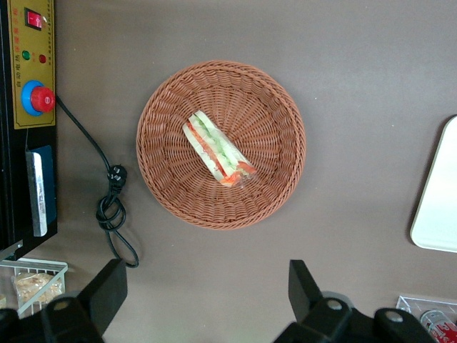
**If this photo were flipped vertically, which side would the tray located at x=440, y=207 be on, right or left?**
right

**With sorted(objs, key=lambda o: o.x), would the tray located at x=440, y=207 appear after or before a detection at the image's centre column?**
after

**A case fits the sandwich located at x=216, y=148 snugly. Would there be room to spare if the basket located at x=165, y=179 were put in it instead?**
no

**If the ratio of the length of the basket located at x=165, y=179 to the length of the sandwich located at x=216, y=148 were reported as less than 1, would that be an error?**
yes

